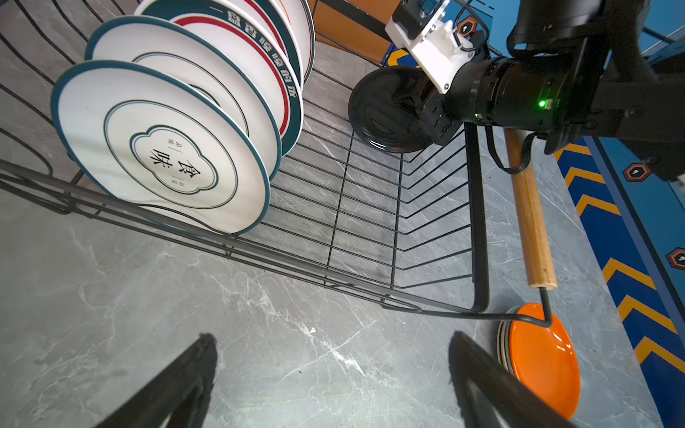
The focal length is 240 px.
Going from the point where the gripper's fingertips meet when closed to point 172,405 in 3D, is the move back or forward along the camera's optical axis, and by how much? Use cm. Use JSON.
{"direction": "back", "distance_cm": 2.6}

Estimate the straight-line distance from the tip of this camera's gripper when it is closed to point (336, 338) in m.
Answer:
0.238

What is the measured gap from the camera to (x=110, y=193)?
0.756 feet

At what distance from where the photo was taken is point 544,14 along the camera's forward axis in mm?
175

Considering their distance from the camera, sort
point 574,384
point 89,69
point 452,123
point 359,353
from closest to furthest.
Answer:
point 89,69 < point 452,123 < point 359,353 < point 574,384

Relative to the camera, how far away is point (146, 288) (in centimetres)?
25.9

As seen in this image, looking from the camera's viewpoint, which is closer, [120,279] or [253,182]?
[253,182]

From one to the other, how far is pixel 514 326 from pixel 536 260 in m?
0.238

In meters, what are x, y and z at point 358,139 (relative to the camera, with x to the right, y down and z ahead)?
(0.044, -0.118, 0.432)

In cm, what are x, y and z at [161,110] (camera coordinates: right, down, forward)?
(-12.9, -7.0, 18.0)

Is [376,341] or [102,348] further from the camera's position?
[376,341]

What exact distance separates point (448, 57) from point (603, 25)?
115 mm

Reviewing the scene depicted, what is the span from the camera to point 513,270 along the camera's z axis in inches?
18.17

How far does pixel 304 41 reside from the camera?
0.310m

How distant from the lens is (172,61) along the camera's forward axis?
180mm

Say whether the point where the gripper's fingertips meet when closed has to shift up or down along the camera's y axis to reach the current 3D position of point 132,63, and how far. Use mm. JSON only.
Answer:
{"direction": "up", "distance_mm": 141}

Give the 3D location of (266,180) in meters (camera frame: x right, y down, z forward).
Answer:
(-0.061, -0.025, 0.218)

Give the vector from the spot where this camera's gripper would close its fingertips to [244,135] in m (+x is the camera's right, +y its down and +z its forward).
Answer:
(-0.071, -0.107, 0.099)

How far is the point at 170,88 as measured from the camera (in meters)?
0.168

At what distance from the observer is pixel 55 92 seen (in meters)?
0.168

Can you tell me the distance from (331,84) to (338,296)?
0.360 meters

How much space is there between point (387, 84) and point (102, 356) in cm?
43.0

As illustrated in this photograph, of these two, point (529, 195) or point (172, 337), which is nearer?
point (529, 195)

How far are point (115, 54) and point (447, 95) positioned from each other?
302 millimetres

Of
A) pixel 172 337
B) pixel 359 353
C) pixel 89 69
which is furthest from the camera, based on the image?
pixel 359 353

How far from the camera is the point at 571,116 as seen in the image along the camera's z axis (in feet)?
0.633

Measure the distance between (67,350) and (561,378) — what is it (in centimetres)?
64.1
